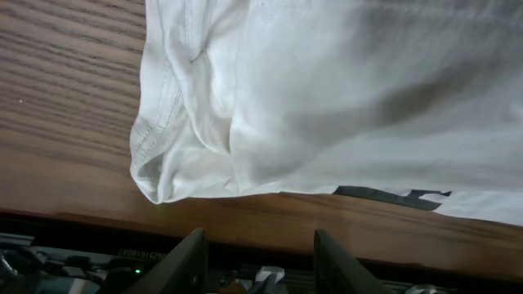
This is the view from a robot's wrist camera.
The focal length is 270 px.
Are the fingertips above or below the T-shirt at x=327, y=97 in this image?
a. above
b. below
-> b. below
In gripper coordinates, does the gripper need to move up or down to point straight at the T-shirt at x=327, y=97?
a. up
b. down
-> a. up
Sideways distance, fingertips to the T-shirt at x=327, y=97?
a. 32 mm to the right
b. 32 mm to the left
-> a. 32 mm to the right
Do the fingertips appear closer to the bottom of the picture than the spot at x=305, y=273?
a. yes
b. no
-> b. no
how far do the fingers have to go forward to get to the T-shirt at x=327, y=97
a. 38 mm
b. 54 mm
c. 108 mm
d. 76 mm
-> b. 54 mm
